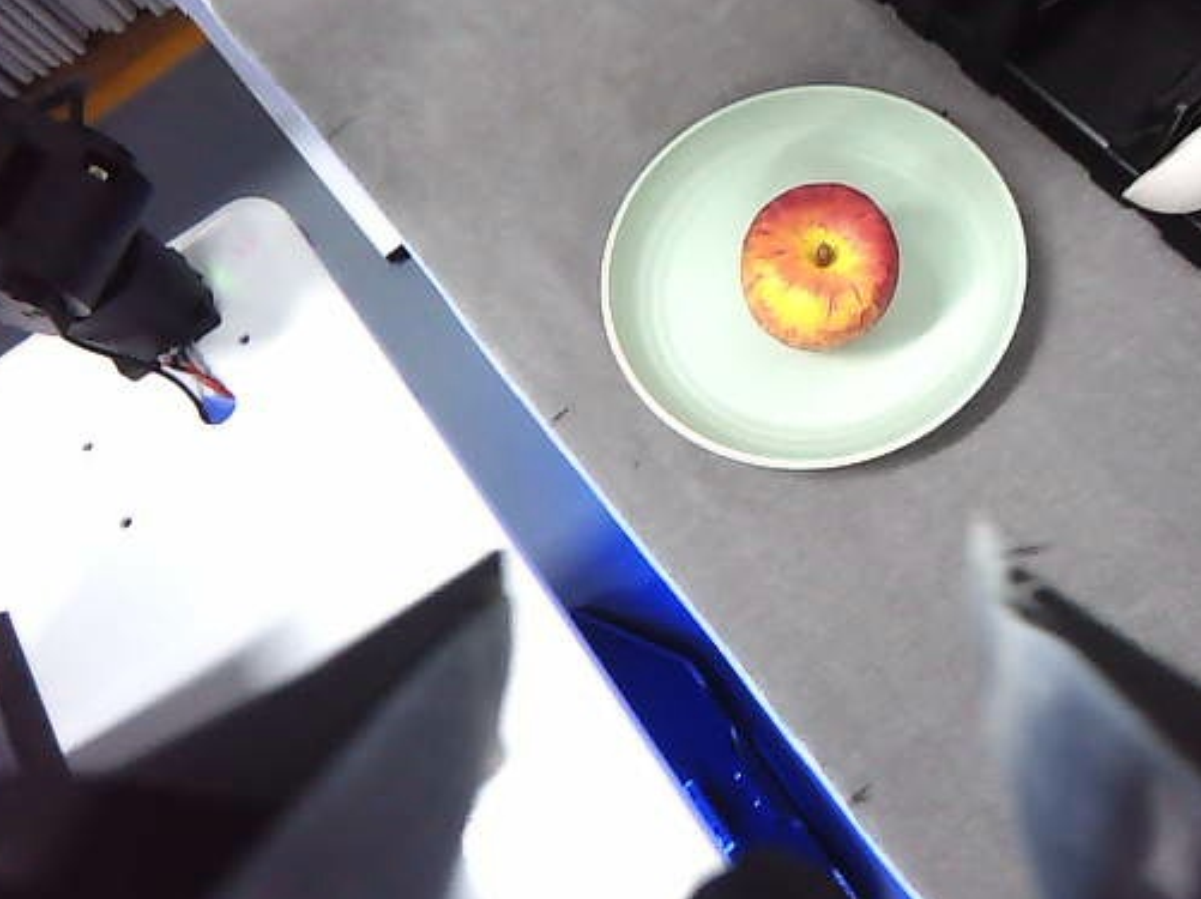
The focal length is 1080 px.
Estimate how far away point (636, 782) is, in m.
0.079
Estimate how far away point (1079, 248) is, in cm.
51.9
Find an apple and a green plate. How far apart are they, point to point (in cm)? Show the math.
Apple: pixel (818, 248), depth ≈ 46.6 cm
Green plate: pixel (765, 403), depth ≈ 50.4 cm
Offset in the image plane ≈ 7.2 cm
Depth offset = 50.4 - 46.6 = 3.8 cm
Total distance = sqrt(offset in the image plane^2 + depth offset^2) = sqrt(7.2^2 + 3.8^2) = 8.1 cm
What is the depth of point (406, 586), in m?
0.499
